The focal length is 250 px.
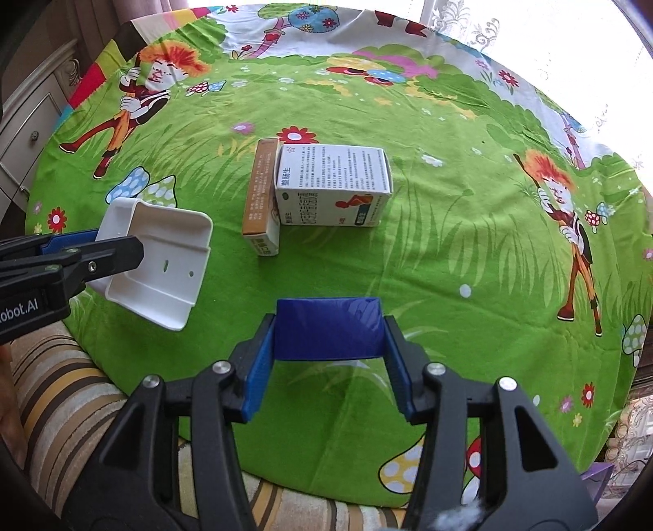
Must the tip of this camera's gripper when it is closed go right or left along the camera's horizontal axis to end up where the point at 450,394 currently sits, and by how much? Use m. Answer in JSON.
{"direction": "right", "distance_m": 0.034}

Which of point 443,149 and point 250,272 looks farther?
point 443,149

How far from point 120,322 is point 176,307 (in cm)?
7.6

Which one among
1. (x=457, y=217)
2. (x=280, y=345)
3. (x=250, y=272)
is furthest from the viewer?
(x=457, y=217)

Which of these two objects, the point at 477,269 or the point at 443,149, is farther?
the point at 443,149

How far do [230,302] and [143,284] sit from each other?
5.8 cm

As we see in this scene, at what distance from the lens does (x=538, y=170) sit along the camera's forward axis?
0.237m

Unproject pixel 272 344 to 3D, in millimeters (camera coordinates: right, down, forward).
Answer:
(-24, 37, 98)

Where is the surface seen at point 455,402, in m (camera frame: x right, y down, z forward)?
(0.036, 0.042, 0.056)

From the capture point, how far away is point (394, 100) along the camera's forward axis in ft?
0.840

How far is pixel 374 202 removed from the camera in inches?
5.77

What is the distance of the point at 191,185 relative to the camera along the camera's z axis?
18.2 centimetres

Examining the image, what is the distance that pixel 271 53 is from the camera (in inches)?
12.29

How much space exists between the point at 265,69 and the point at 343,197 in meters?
0.288

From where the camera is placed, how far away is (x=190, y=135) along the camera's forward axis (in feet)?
0.688

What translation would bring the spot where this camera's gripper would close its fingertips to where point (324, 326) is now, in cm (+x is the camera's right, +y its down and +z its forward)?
(-0.4, -0.6, -2.6)

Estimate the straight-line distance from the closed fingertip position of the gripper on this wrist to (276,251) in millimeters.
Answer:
59

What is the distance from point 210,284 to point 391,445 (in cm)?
15.3

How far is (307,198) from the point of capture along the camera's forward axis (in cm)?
14.4

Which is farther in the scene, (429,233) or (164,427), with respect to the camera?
(429,233)

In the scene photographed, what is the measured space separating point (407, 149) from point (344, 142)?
0.060 metres

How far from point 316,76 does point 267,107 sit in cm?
9.9

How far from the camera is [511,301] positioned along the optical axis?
0.158m

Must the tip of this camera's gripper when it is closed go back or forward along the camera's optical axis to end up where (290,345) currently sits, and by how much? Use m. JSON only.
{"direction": "back", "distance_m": 0.030}

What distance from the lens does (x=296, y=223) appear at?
16.8cm

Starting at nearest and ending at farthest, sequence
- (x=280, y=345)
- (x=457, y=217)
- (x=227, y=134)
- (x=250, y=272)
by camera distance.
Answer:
(x=280, y=345)
(x=250, y=272)
(x=457, y=217)
(x=227, y=134)

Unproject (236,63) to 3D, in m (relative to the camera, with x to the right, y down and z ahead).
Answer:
(-0.149, -0.304, 0.294)
